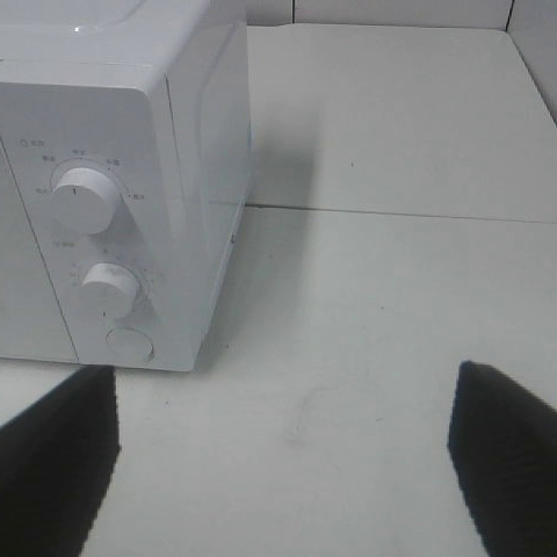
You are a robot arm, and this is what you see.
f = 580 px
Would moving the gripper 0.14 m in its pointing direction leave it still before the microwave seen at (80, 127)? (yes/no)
yes
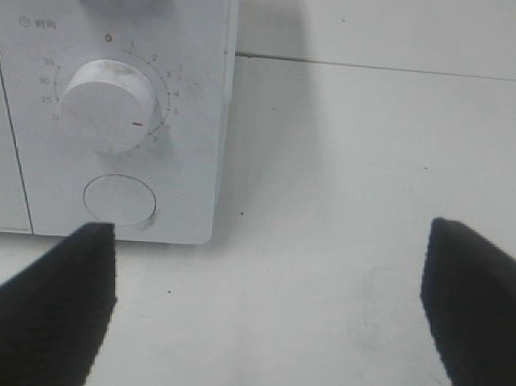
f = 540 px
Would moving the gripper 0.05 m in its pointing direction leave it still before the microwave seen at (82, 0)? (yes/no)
yes
